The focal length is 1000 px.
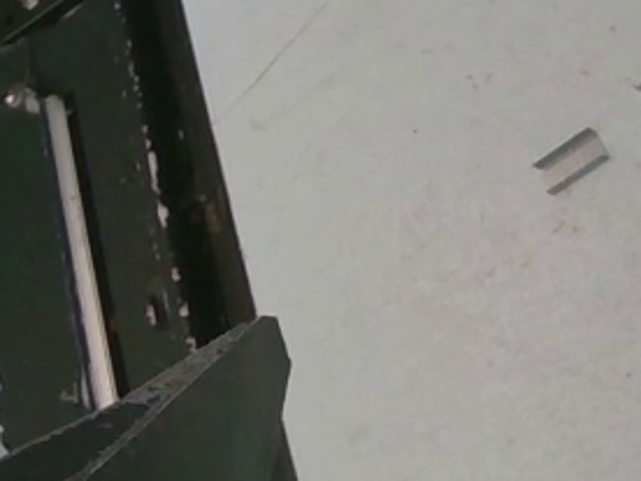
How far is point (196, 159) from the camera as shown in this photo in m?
0.50

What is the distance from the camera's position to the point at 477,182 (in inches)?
15.34

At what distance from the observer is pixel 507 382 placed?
1.200 ft

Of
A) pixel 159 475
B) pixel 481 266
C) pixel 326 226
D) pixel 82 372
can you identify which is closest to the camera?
pixel 159 475

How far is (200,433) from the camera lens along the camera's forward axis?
0.12 m

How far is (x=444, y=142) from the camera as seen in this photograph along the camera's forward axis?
1.319 feet

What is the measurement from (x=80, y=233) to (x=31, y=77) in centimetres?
9.6

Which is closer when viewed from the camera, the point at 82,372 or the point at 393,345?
the point at 393,345

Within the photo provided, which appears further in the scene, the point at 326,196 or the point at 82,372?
the point at 82,372

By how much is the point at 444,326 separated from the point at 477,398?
3.1 centimetres

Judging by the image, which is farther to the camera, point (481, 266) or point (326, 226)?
point (326, 226)

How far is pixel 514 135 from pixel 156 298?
0.607 feet

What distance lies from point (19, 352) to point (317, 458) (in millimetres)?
179

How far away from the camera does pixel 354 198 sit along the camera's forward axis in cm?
42.4

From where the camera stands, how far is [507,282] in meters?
0.37

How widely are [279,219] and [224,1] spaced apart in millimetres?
117

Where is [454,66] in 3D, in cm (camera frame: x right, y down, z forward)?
(5.5, -7.1, 40.7)

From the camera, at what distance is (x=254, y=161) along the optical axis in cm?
45.9

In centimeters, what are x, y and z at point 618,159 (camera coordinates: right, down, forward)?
(10.9, -3.0, 35.6)

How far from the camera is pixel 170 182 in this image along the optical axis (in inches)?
19.36

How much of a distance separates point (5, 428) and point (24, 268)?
7.7cm

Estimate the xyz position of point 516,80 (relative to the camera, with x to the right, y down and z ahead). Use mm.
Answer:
(77, -63, 388)

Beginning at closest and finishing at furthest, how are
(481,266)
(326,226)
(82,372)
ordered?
(481,266) → (326,226) → (82,372)
